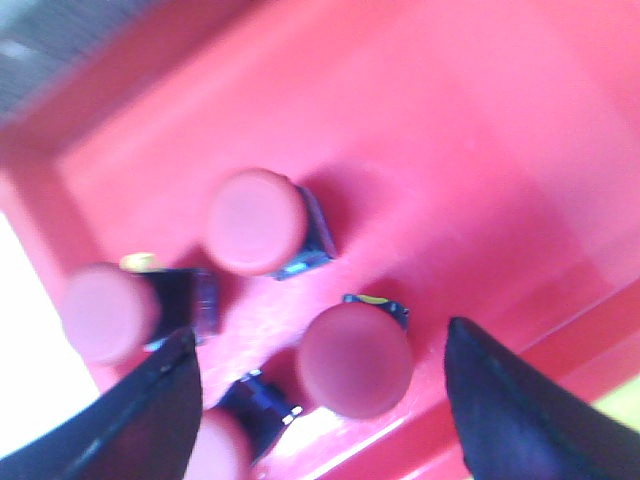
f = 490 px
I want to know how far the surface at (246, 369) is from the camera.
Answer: 24.0 centimeters
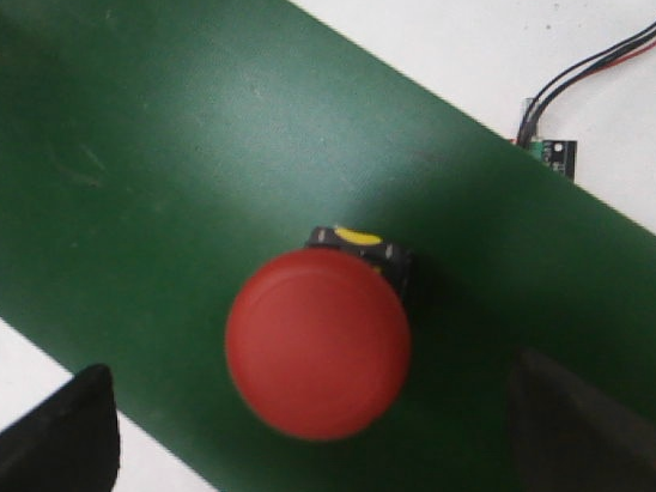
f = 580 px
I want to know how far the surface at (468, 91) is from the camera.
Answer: 23.5 centimeters
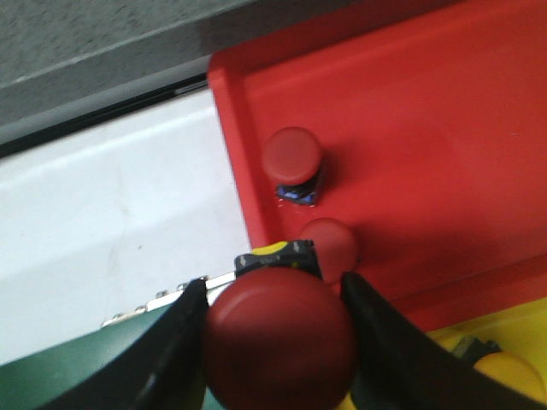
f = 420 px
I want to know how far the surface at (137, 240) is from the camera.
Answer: 34.9 centimeters
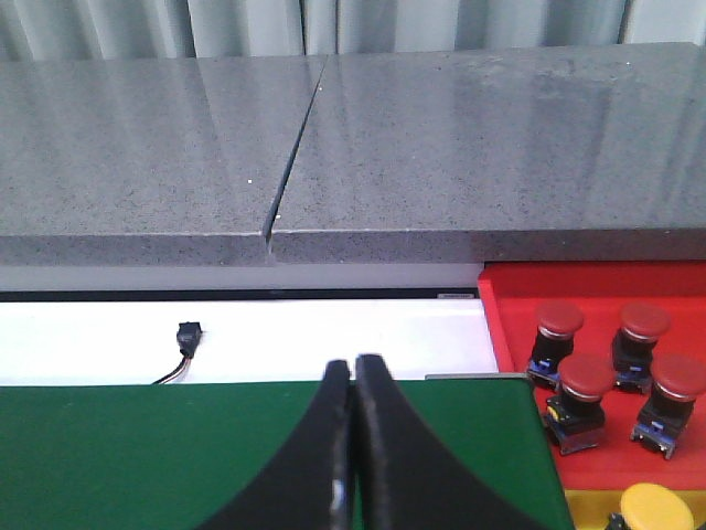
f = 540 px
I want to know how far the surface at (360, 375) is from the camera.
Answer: 10.3 centimeters
